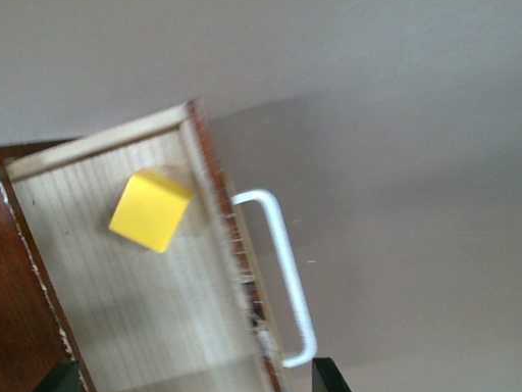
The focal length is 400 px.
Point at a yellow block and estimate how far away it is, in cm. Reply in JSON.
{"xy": [153, 203], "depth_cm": 30.1}
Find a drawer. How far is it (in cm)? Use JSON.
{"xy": [169, 329], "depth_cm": 36.4}
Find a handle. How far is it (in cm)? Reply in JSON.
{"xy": [262, 196], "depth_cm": 34.0}
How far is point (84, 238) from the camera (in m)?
0.35
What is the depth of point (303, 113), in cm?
43.8
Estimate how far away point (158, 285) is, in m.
0.35
